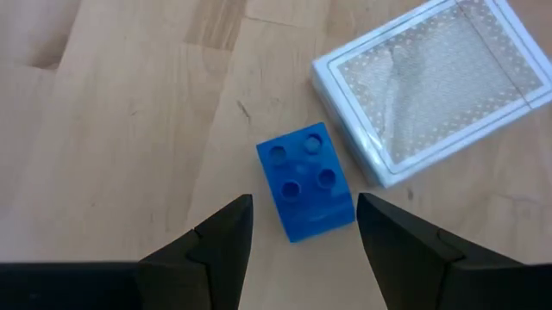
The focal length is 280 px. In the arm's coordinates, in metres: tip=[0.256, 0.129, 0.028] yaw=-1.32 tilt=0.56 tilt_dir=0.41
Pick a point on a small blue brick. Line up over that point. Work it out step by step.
Small blue brick: at (307, 180)
Where the gripper would land: (304, 204)
Gap right in the picture ≈ 0.002 m
Gap up in the picture ≈ 0.010 m
Picture right, in the arm's axes = (cos(yaw), sin(yaw)) = (cos(-1.32), sin(-1.32)) = (0.248, -0.969)
Picture up, in the arm's axes = (-sin(yaw), cos(yaw)) = (0.969, 0.248)
Move = gap right × picture right + gap up × picture up = 0.002 × (0.248, -0.969) + 0.010 × (0.969, 0.248) = (0.010, 0.001) m
Target = tip + move = (0.256, 0.129) + (0.010, 0.001) = (0.266, 0.130) m
Distance to move = √(0.010² + 0.001²) = 0.010 m
Lined up to begin with (within 0.02 m)? 0.010 < 0.02, so yes
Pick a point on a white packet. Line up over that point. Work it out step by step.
White packet: at (431, 86)
Where the gripper would land: (304, 204)
Gap right in the picture ≈ 0.058 m
Gap up in the picture ≈ 0.051 m
Picture right, in the arm's axes = (cos(yaw), sin(yaw)) = (cos(-1.32), sin(-1.32)) = (0.248, -0.969)
Picture up, in the arm's axes = (-sin(yaw), cos(yaw)) = (0.969, 0.248)
Move = gap right × picture right + gap up × picture up = 0.058 × (0.248, -0.969) + 0.051 × (0.969, 0.248) = (0.064, -0.044) m
Target = tip + move = (0.256, 0.129) + (0.064, -0.044) = (0.320, 0.085) m
Distance to move = √(0.064² + (-0.044)²) = 0.078 m
Lined up to begin with (within 0.02 m)? 0.078 ≥ 0.02, so no
